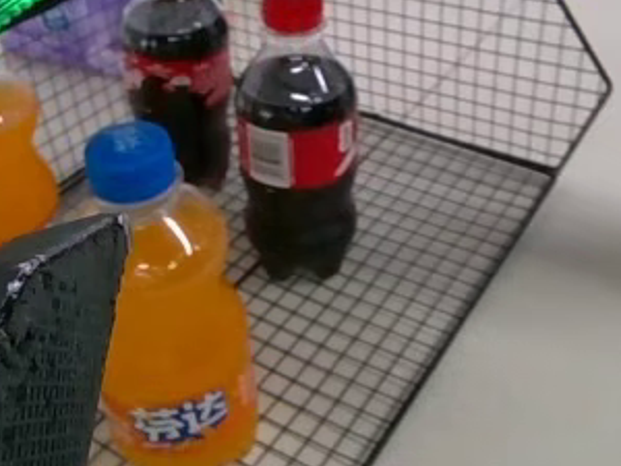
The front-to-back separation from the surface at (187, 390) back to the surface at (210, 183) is 7.0 inches.
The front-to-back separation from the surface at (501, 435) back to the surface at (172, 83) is 3.0 inches.
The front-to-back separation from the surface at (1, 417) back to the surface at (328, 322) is 13.3 inches.
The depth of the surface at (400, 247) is 17.6 inches.
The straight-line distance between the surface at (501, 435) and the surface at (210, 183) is 8.6 inches.
